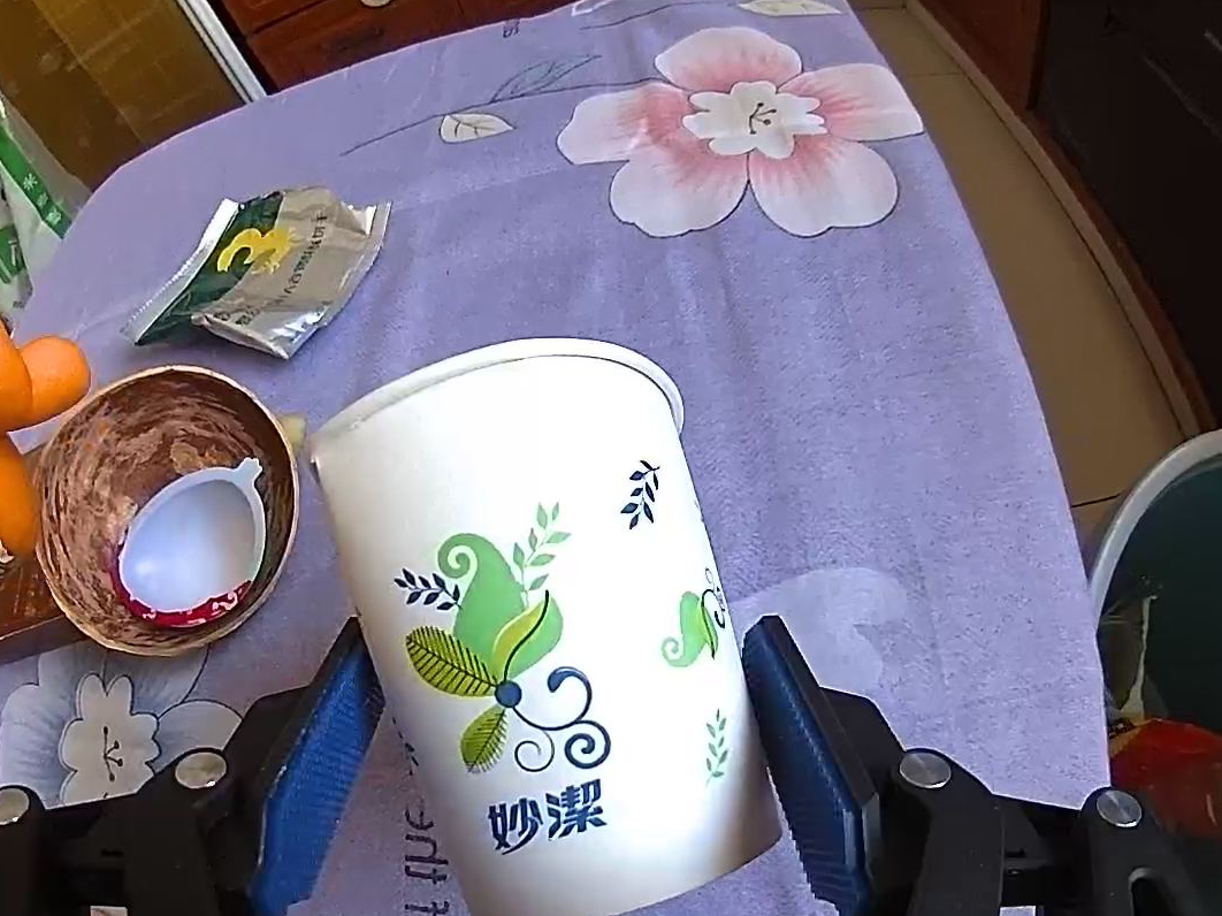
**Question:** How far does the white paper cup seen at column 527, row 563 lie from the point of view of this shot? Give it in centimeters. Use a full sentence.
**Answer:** In camera coordinates, the white paper cup seen at column 527, row 563 has a depth of 9.0 cm.

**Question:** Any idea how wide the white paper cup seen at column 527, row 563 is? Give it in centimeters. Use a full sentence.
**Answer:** The white paper cup seen at column 527, row 563 has a width of 5.2 cm.

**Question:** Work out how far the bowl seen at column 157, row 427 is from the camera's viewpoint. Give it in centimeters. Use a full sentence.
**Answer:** From the viewpoint of this photo, the bowl seen at column 157, row 427 is 23.3 cm away.

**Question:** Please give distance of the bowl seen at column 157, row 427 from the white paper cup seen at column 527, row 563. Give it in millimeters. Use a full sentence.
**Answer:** The bowl seen at column 157, row 427 and the white paper cup seen at column 527, row 563 are 208 mm apart.

